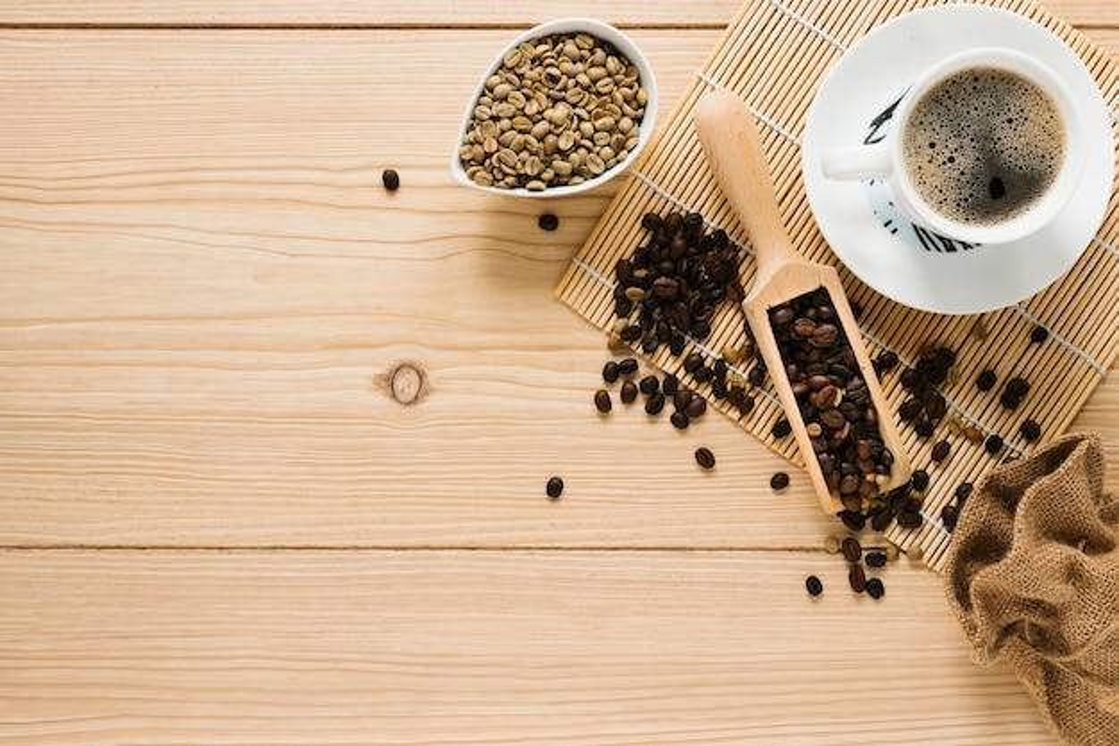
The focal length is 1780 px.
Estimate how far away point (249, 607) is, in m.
0.95
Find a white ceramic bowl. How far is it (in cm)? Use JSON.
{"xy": [551, 31], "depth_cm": 88.4}
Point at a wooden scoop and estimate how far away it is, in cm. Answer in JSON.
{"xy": [782, 272], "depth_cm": 88.1}
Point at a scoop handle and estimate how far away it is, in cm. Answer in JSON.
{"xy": [744, 176], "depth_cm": 87.7}
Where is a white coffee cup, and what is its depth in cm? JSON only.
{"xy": [912, 174], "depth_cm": 82.6}
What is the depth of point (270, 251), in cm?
93.5
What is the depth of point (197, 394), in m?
0.94
